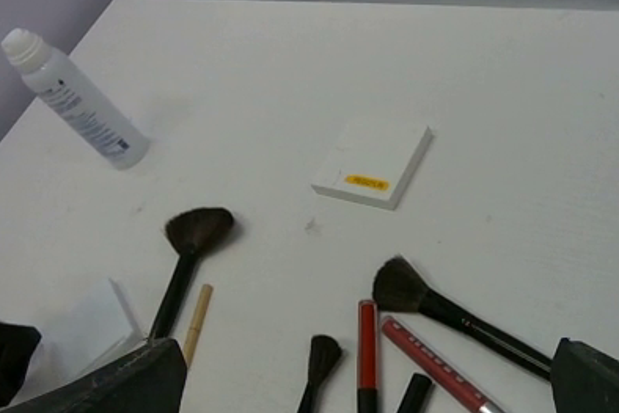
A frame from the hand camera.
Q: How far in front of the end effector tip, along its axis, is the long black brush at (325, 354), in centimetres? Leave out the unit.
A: 14.6
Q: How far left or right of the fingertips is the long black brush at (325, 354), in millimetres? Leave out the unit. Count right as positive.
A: -26
